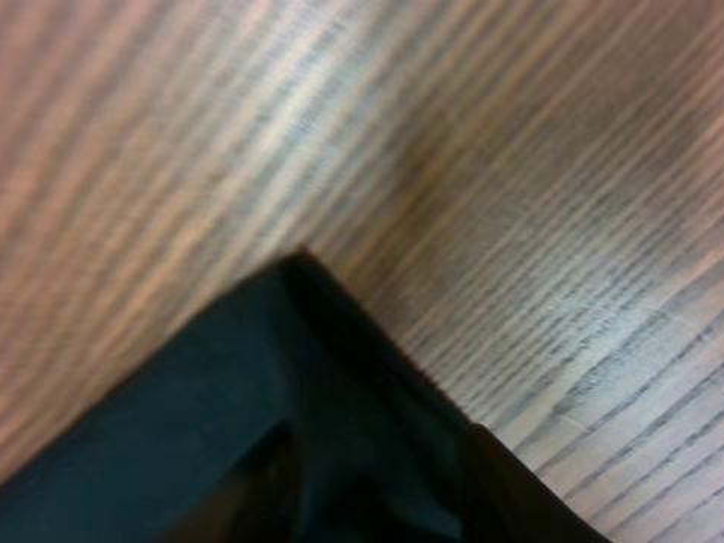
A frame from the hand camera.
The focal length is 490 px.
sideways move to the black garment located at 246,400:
left by 3.7cm
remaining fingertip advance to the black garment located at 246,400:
3.8cm
